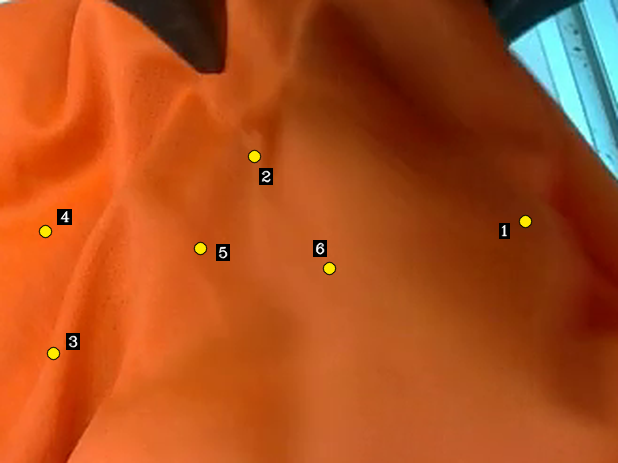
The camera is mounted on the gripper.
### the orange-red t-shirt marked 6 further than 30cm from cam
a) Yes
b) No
b

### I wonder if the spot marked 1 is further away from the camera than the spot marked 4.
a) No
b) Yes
a

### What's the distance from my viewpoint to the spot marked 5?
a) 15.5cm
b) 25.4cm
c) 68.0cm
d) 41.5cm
a

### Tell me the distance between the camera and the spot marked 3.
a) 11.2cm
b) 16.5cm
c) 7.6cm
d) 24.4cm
b

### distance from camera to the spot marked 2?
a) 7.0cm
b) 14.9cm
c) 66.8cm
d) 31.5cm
b

